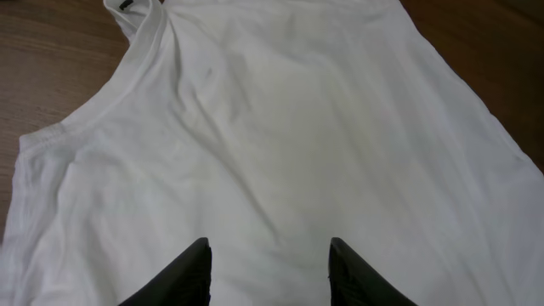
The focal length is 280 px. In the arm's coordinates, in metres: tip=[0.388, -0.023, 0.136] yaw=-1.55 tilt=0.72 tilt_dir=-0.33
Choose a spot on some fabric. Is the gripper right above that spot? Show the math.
Fabric: pixel (284, 130)
Where the gripper would land: (220, 227)
Gap right in the picture ≈ 0.056 m
Gap up in the picture ≈ 0.091 m
Picture right, in the arm's axes = (cos(yaw), sin(yaw)) = (cos(-1.55), sin(-1.55)) = (0.021, -1.000)
Picture up, in the arm's axes = (-sin(yaw), cos(yaw)) = (1.000, 0.021)
Move = gap right × picture right + gap up × picture up = 0.056 × (0.021, -1.000) + 0.091 × (1.000, 0.021) = (0.092, -0.054) m
Target = tip + move = (0.388, -0.023) + (0.092, -0.054) = (0.480, -0.077) m
Length of the move = √(0.092² + (-0.054)²) = 0.107 m
Lined up (within 0.02 m)? 0.107 ≥ 0.02, so no
